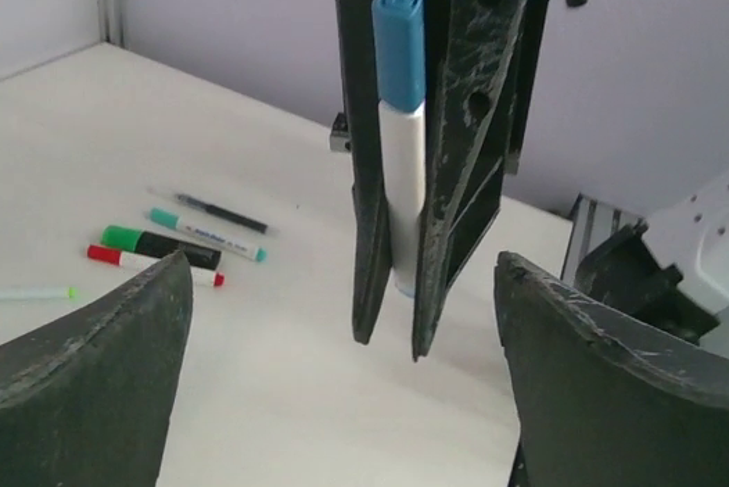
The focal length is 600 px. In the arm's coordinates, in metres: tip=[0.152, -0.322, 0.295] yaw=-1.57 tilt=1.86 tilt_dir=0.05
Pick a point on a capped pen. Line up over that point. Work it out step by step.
Capped pen: at (399, 182)
Going straight down, the gripper lands: below the picture
Error right in the picture ≈ 0.016 m
Error up in the picture ≈ 0.036 m
Picture right, in the arm's axes = (cos(yaw), sin(yaw)) = (cos(-1.57), sin(-1.57)) = (0.001, -1.000)
Picture up, in the arm's axes = (-sin(yaw), cos(yaw)) = (1.000, 0.001)
Move = error right × picture right + error up × picture up = 0.016 × (0.001, -1.000) + 0.036 × (1.000, 0.001) = (0.036, -0.016) m
Goal = tip + move = (0.152, -0.322) + (0.036, -0.016) = (0.188, -0.338) m
Distance to move = √(0.036² + (-0.016)²) = 0.039 m
Already lined up (within 0.02 m)? 0.039 ≥ 0.02, so no
